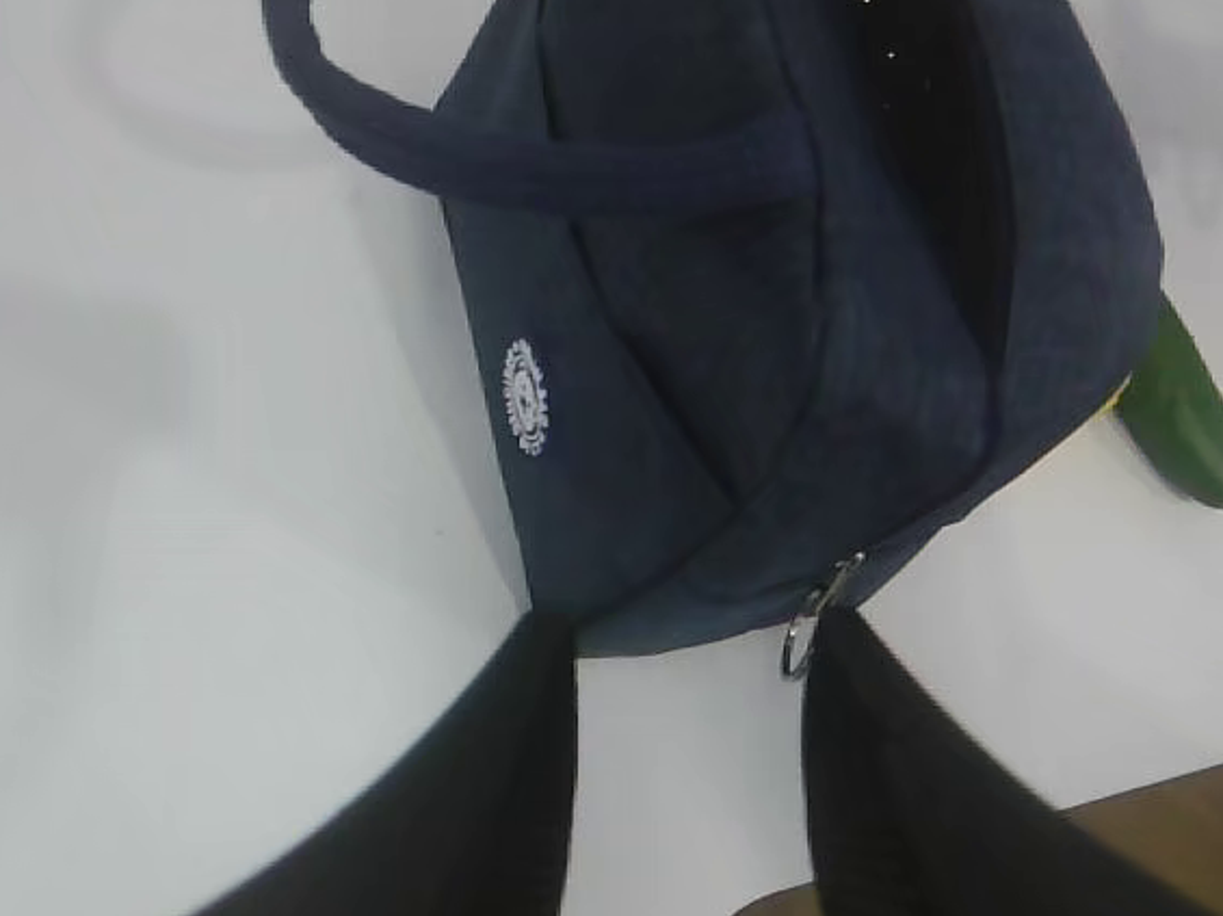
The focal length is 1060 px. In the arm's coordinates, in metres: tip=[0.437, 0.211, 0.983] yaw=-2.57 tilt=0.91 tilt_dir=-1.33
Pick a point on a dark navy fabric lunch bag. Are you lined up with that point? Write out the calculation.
Dark navy fabric lunch bag: pixel (760, 289)
Where the gripper would land if lowered straight down: (375, 849)
Offset right in the image ≈ 0.038 m
Offset up in the image ≈ 0.094 m
Image right, in the arm's axes = (cos(yaw), sin(yaw)) = (cos(-2.57), sin(-2.57)) = (-0.841, -0.541)
Image up, in the arm's axes = (-sin(yaw), cos(yaw)) = (0.541, -0.841)
Move = offset right × image right + offset up × image up = 0.038 × (-0.841, -0.541) + 0.094 × (0.541, -0.841) = (0.019, -0.100) m
Target = tip + move = (0.437, 0.211) + (0.019, -0.100) = (0.456, 0.111) m
Distance to move = √(0.019² + (-0.100)²) = 0.102 m
Lined up (within 0.02 m)? 0.102 ≥ 0.02, so no
